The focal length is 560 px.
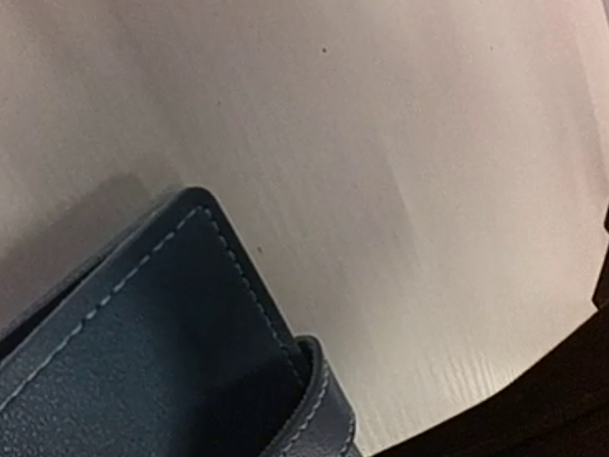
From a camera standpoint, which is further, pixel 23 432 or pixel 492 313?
pixel 492 313

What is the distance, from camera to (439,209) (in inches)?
7.32

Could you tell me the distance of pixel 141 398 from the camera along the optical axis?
0.083m

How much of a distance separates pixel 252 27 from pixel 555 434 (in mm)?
102

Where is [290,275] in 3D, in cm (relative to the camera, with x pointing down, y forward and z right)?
(1.1, 13.0, -0.3)

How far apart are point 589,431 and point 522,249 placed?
18.9 centimetres

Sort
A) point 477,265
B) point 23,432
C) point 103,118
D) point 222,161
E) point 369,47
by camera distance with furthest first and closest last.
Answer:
point 477,265 → point 369,47 → point 222,161 → point 103,118 → point 23,432

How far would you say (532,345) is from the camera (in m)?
0.263

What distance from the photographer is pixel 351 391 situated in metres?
0.148

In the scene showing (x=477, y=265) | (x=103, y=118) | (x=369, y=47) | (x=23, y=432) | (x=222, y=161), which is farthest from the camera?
(x=477, y=265)

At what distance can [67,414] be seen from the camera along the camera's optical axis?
0.074 m

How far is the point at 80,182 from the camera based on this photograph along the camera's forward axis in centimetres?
9.1

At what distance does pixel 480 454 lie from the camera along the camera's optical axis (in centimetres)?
7.7

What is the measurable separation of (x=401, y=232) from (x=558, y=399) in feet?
0.306

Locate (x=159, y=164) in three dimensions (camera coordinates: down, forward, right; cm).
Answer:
(-1.2, 10.3, -2.7)

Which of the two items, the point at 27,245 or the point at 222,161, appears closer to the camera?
the point at 27,245

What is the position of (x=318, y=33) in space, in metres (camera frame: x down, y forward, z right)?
(-0.050, 0.141, 0.004)

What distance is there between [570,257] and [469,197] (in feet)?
0.508

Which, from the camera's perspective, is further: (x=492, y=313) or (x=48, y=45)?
(x=492, y=313)

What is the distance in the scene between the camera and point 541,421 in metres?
0.076

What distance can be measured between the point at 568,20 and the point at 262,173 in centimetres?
33.7

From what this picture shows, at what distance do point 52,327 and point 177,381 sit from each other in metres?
0.024

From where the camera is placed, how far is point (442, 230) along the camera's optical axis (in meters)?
0.188
